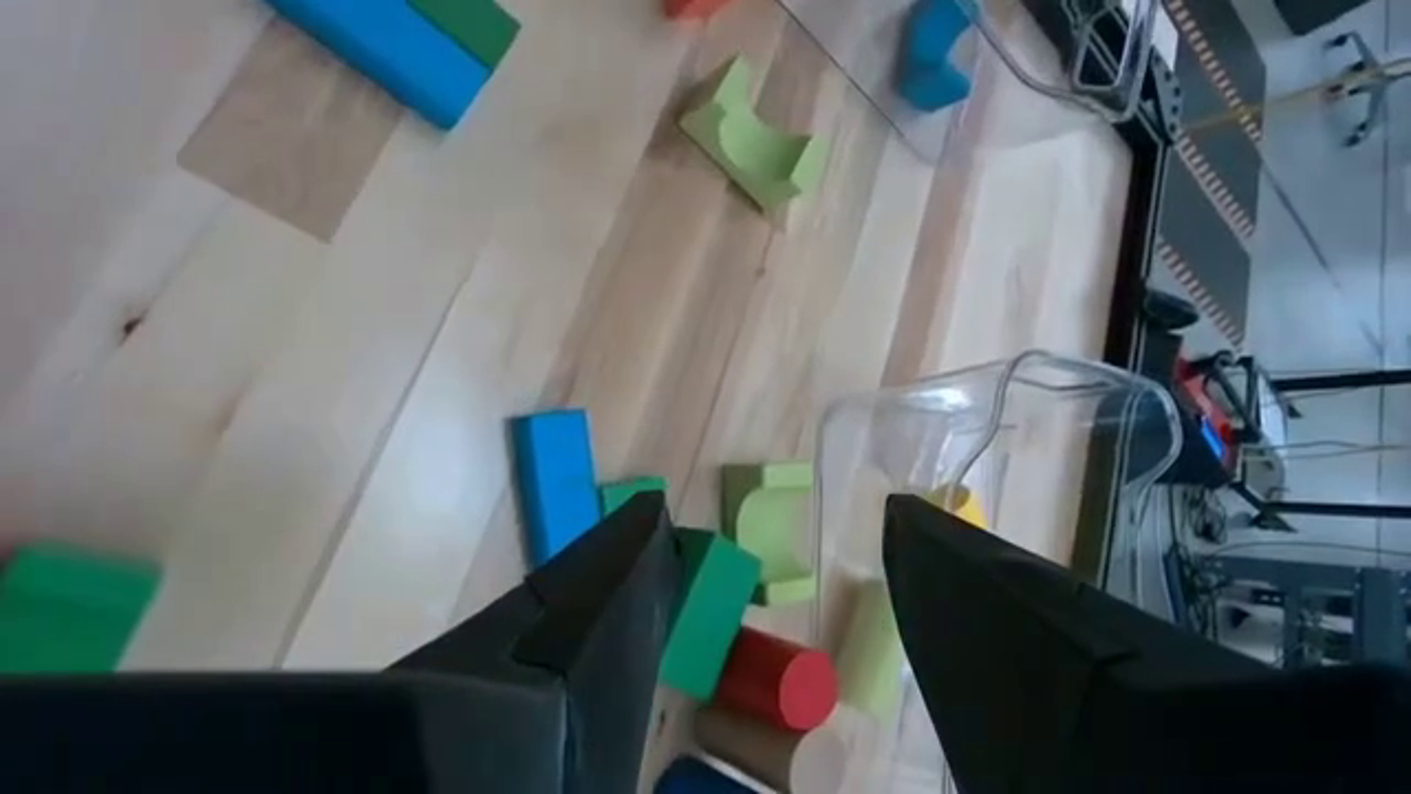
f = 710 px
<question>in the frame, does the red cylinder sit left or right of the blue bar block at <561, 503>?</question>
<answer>right</answer>
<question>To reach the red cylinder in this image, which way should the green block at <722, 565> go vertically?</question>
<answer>down</answer>
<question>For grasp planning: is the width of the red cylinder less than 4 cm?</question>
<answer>yes</answer>
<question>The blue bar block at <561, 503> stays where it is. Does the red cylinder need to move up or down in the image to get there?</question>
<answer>up</answer>
